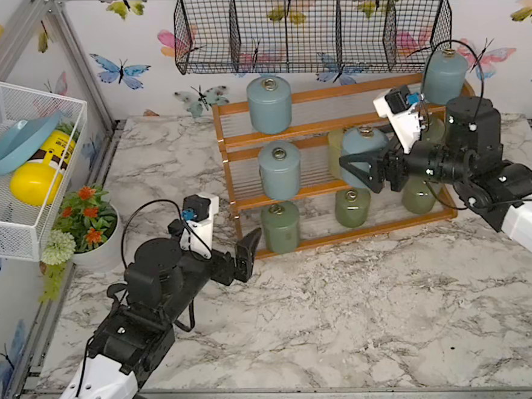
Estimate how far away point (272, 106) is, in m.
0.772
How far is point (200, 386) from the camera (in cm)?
81.9
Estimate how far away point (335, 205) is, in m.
0.990
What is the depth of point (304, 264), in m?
0.973
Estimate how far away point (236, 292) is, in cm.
93.5
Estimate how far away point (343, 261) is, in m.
0.980
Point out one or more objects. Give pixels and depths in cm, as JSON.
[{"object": "potted orange flower plant", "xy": [86, 234], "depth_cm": 86.4}, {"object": "green canister", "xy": [280, 219], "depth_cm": 92.1}, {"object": "yellow mustard bottle", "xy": [37, 181], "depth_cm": 71.0}]
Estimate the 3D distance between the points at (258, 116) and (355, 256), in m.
0.392
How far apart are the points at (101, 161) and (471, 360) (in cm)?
100.2
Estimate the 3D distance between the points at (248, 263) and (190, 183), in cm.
48.1
